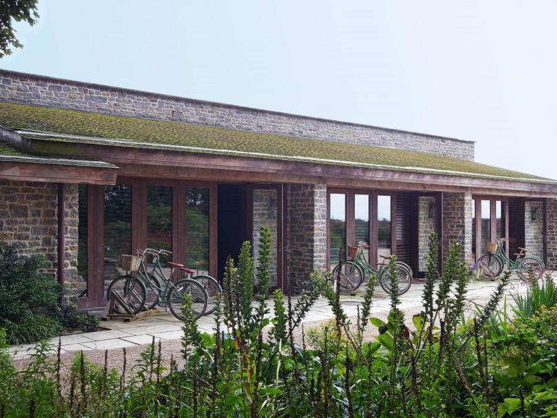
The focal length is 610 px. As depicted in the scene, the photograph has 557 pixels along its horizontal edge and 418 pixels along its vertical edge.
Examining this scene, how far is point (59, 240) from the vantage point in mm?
8535

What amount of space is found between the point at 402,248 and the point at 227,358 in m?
12.7

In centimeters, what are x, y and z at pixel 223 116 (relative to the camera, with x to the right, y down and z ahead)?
(-146, -244, 1616)

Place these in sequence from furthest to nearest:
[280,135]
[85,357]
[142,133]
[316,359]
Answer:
[280,135] → [142,133] → [85,357] → [316,359]

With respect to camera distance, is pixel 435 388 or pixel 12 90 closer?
pixel 435 388

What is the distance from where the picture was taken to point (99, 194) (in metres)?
10.1

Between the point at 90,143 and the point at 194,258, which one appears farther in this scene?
the point at 194,258

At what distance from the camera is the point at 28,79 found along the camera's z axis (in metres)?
12.9

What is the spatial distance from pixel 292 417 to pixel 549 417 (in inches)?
46.2

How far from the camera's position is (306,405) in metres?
2.89

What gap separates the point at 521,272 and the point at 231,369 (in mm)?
12148

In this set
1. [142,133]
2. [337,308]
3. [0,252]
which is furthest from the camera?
[142,133]

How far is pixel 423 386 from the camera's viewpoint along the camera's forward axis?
307 cm

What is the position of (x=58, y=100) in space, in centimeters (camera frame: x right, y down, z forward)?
(-476, -236, 1337)

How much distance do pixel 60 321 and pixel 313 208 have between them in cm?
526

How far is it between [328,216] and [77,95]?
20.1ft

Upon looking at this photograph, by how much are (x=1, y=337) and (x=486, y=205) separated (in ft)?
50.7

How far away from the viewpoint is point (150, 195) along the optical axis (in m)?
10.8

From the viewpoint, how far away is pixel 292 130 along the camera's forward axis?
58.2 ft

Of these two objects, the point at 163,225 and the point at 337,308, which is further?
the point at 163,225

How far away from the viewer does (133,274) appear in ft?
29.5

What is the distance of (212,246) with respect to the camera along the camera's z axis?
38.5 feet

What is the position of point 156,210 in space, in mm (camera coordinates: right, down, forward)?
(-2162, 23, 10910)
